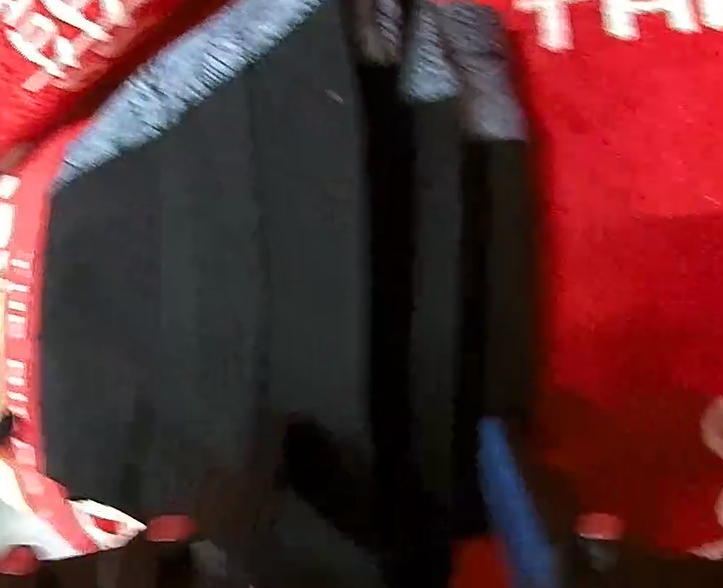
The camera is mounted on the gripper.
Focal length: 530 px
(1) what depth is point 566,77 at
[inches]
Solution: Its depth is about 6.2 in.
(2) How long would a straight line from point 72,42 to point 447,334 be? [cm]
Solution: roughly 34.6 cm
